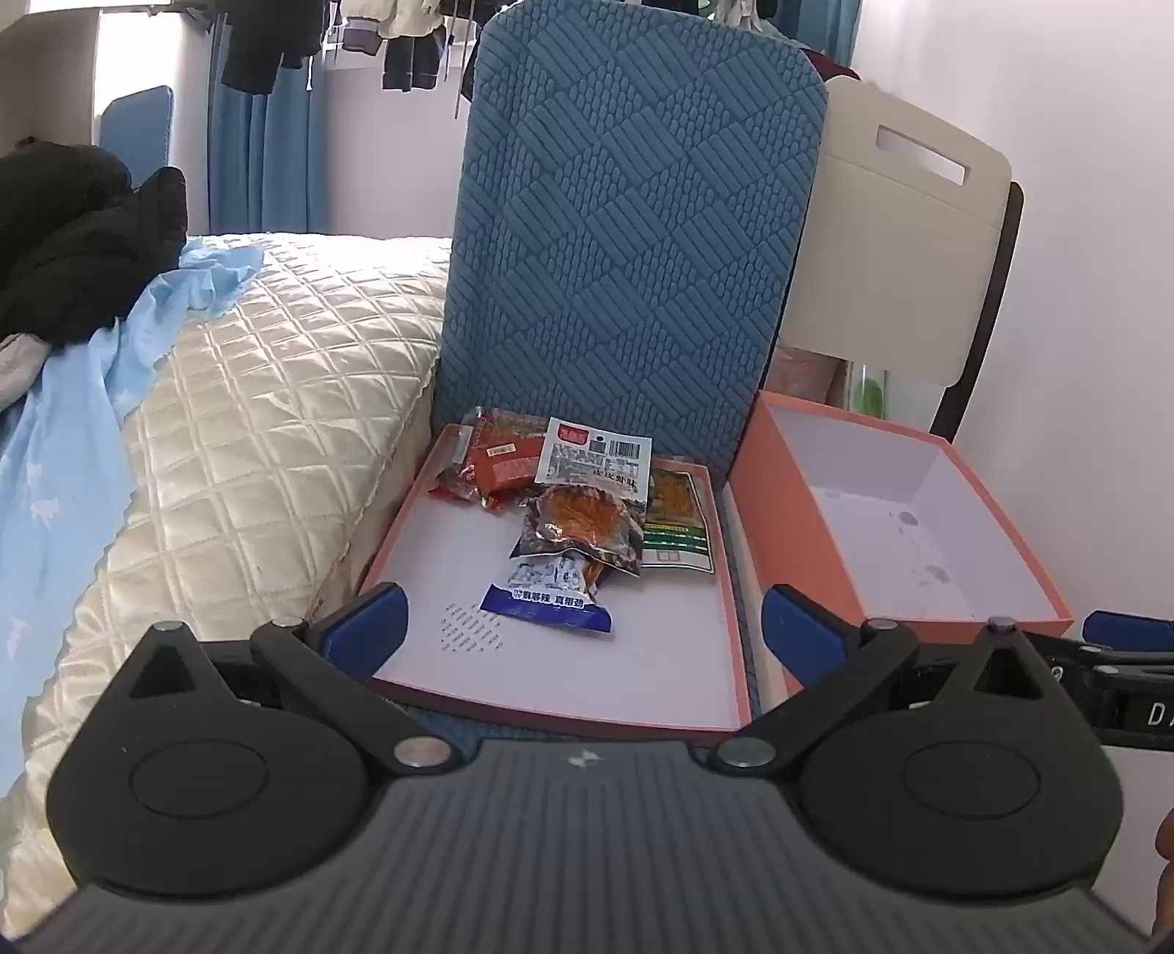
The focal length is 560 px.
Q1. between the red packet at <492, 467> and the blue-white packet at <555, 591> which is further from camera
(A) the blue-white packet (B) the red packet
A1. B

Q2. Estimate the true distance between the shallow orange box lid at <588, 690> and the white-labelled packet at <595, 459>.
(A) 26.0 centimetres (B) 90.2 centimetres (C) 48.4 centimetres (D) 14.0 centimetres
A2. A

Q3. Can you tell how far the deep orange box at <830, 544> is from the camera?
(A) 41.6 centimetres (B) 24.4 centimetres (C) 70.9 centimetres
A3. A

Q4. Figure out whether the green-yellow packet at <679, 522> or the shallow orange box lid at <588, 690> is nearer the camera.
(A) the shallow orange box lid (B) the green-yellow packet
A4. A

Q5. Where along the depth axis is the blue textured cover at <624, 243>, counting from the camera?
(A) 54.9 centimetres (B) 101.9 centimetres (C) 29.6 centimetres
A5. A

